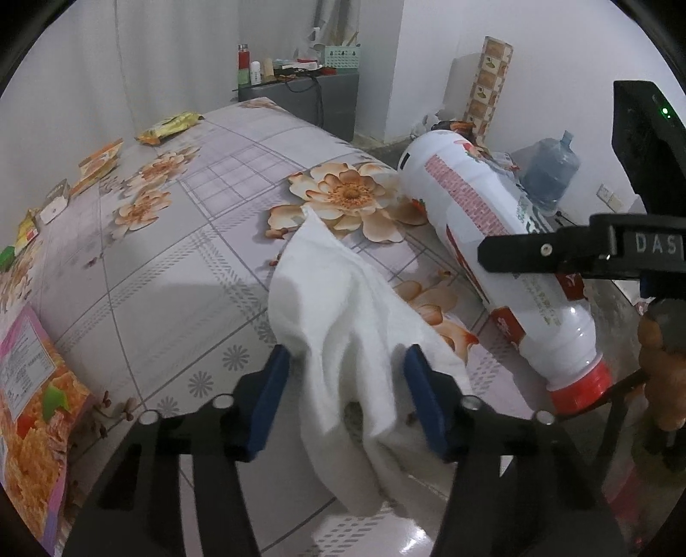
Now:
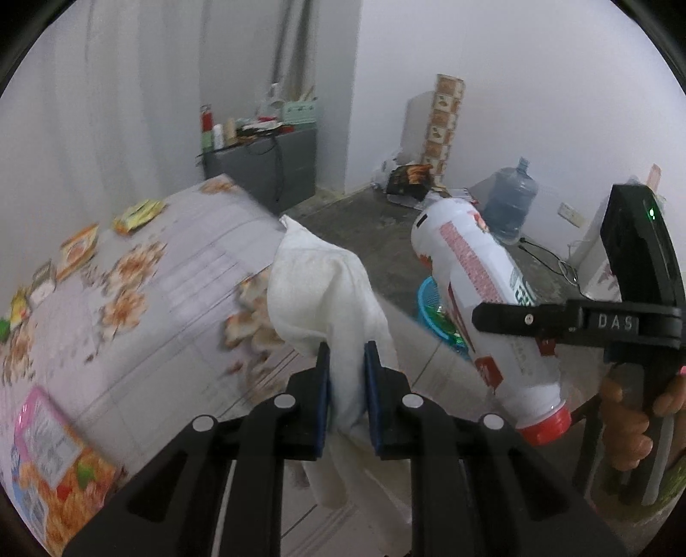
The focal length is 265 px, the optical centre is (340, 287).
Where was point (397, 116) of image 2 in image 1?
[442, 72]
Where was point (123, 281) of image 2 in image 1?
[145, 183]
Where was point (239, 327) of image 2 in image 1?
[286, 216]
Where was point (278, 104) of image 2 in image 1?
[320, 47]
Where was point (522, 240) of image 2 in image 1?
[558, 214]
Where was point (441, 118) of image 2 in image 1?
[488, 79]
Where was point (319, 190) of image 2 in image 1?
[357, 136]
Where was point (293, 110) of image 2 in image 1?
[335, 54]
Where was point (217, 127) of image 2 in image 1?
[254, 63]
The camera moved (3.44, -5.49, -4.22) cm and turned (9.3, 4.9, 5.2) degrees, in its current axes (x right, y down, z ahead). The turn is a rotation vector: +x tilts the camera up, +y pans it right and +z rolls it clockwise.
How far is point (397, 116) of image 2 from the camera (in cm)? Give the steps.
Match in image 1: (442, 72)
Lens distortion: too large to triangulate
Depth by eye ≈ 139.3 cm
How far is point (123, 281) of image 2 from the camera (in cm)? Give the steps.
Match in image 1: (145, 183)
Lens distortion: too large to triangulate
Depth by eye ≈ 26.8 cm
